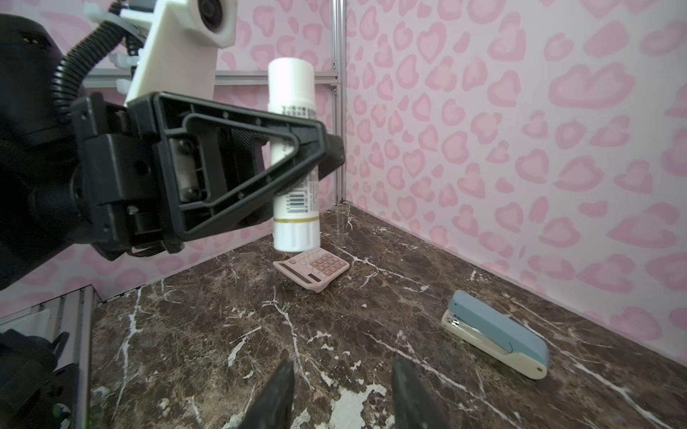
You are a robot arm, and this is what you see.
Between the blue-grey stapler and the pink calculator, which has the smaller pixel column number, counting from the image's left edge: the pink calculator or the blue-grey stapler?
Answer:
the pink calculator
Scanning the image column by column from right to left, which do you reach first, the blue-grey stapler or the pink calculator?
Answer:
the blue-grey stapler
